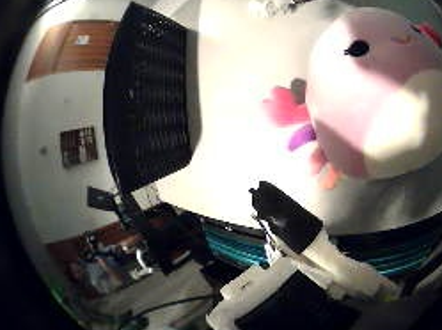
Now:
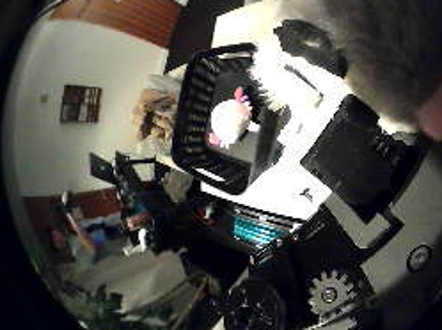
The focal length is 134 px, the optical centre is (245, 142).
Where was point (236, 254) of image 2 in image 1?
hidden
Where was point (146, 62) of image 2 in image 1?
hidden
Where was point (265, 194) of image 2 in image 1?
[204, 193]
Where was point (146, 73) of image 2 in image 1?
hidden
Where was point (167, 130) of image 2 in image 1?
hidden
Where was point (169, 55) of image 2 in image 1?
hidden
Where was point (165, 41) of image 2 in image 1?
hidden
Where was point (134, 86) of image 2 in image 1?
hidden
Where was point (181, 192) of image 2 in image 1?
hidden
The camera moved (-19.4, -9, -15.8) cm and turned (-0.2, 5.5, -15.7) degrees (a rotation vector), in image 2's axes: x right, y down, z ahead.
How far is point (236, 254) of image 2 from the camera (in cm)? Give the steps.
Match in image 1: hidden, so can't triangulate
Estimated depth ≈ 128.9 cm
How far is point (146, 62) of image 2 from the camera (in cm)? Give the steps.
Match in image 1: hidden, so can't triangulate
Estimated depth ≈ 183.4 cm
